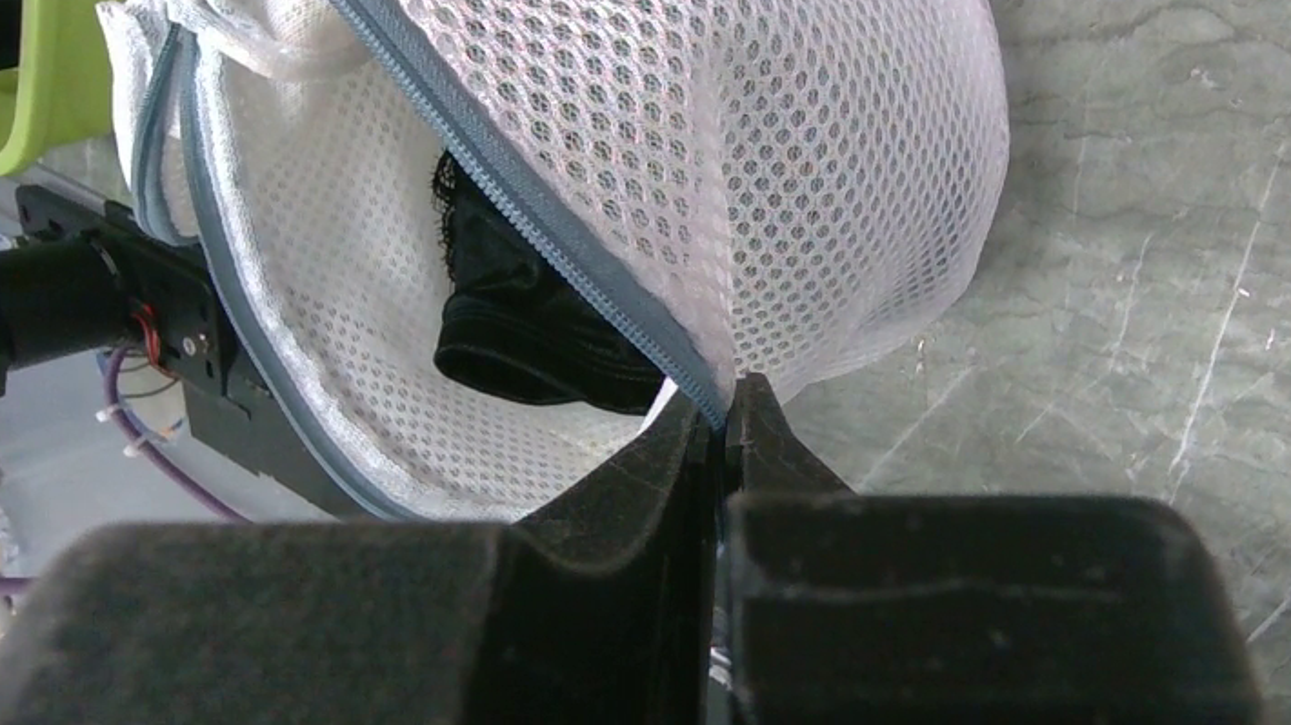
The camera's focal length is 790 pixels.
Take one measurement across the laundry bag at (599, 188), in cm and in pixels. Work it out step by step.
Actual size ~ 22.8 cm
Edges: (133, 188), (999, 188)
Size in the image = 999 - 133 = 866 px
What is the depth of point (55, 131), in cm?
31.2
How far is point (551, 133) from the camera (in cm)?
10.4
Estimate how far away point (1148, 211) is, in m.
0.20
